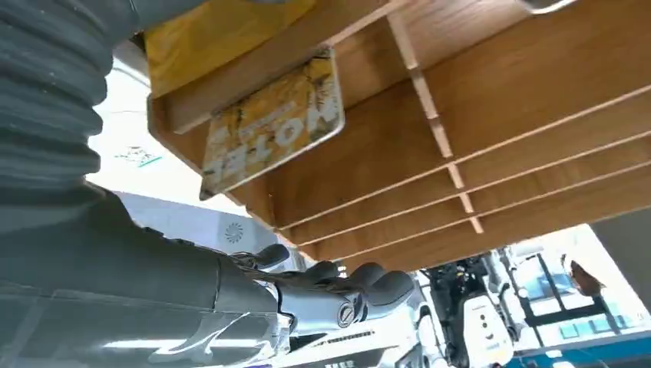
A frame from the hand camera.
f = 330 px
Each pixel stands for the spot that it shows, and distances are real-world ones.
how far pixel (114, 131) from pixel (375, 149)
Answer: approximately 15 cm
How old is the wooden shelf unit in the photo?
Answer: The photo can't tell us how old the wooden shelf unit is.
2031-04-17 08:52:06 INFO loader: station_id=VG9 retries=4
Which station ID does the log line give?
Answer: VG9
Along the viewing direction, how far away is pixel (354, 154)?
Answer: approximately 18 cm
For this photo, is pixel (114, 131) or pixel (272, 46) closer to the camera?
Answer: pixel (272, 46)
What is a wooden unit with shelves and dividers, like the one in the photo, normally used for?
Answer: It is normally used for storing or displaying things in its compartments.
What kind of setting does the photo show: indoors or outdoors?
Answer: Indoors, in a room with windows
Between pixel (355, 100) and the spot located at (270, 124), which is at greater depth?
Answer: pixel (355, 100)
